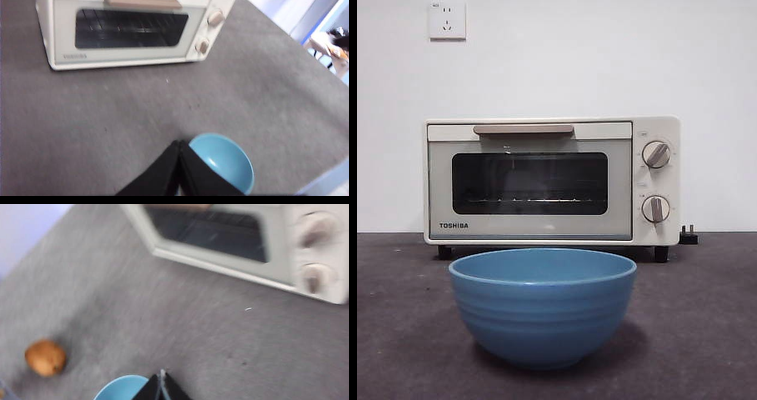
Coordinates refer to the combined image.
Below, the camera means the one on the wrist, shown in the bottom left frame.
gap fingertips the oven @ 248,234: 29.2 cm.
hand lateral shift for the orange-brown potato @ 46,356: Left by 21.2 cm.
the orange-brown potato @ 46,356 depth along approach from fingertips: 32.3 cm.
